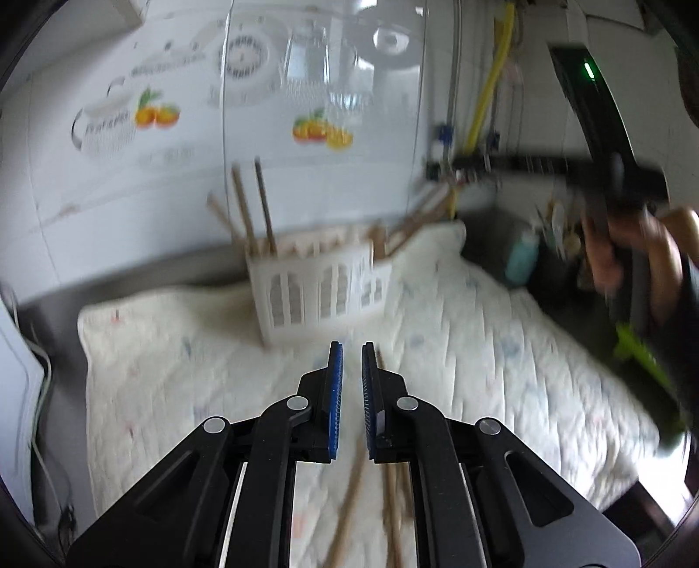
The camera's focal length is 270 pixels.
When the white slotted utensil basket at pixel <319, 284> and the point at <299, 230> are compared by camera distance, the farther is the point at <299, 230>.
The segment joining the white slotted utensil basket at pixel <319, 284> and the quilted white mat at pixel <503, 350> has a length of 29.8 centimetres.
In the depth comparison of the point at <435, 420> and the quilted white mat at pixel <503, 350>, the closer one is the point at <435, 420>.
